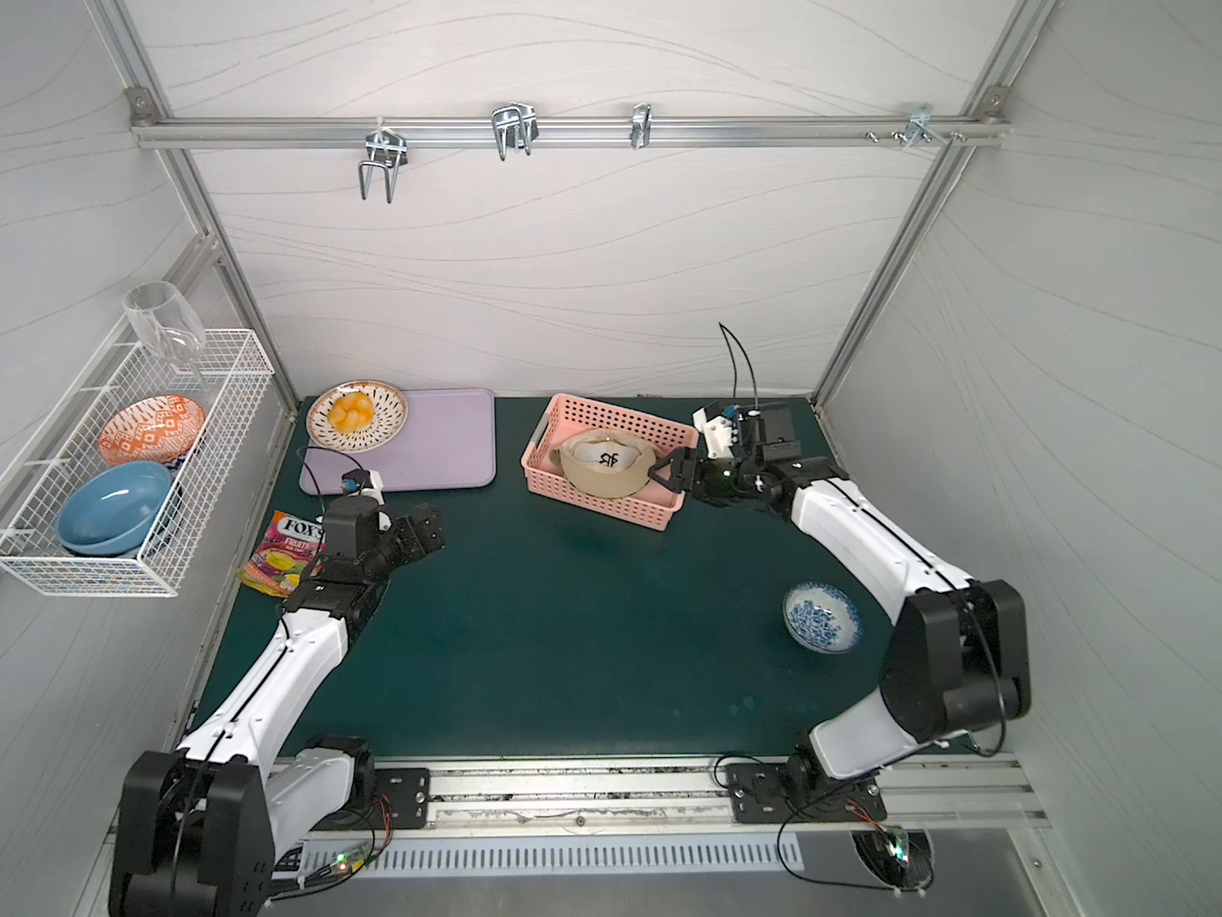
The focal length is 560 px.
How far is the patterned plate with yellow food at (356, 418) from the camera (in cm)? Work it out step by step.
Endpoints: (306, 418), (407, 418)
Physical size: about 20.6 cm
Size in pixels = 407 - 306 = 101 px
Distance from the camera = focal length * physical size / size in pixels = 560 * 20.6 / 101 = 114.2 cm
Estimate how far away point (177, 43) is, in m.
0.760
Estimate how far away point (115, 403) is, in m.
0.705
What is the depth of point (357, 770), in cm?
65.8
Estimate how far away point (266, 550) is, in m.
0.959
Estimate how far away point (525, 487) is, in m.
1.067
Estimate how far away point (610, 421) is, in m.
1.138
